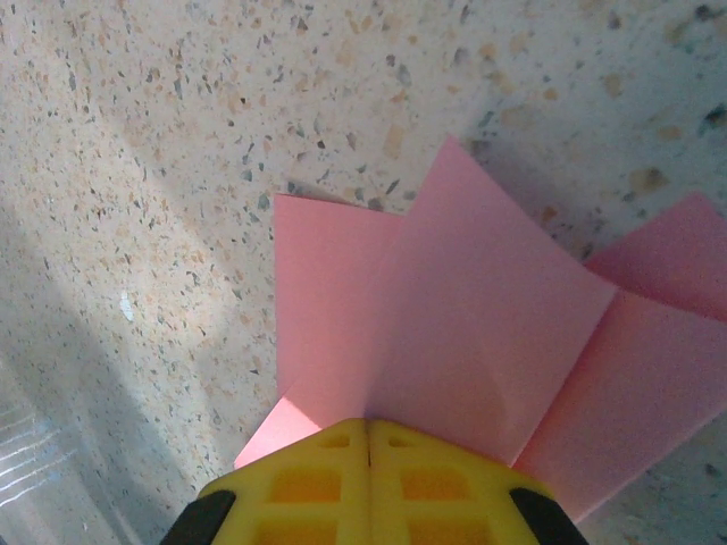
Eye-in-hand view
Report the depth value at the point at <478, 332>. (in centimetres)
7.1 centimetres
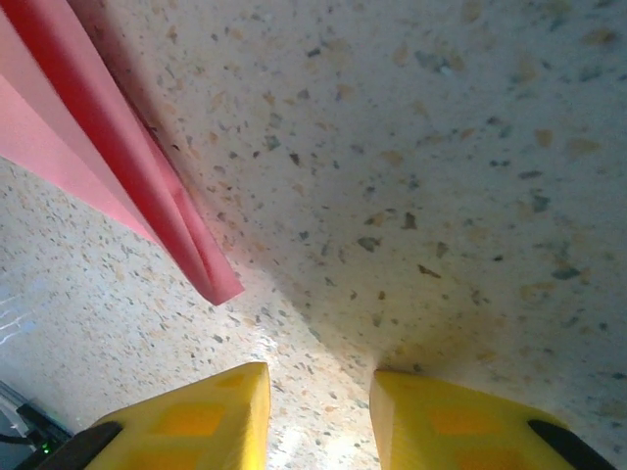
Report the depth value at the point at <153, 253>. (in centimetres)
11.8 centimetres
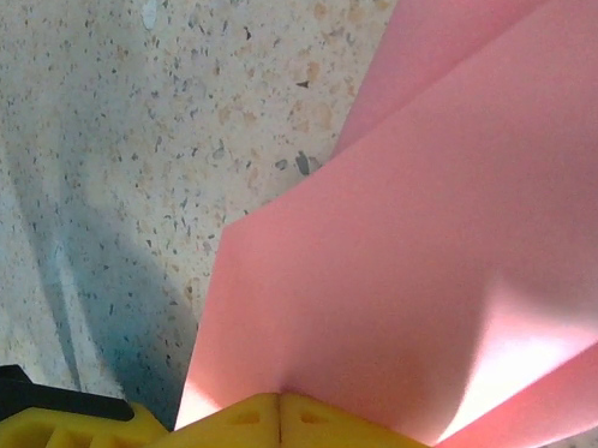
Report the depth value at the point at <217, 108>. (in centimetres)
11.5 centimetres
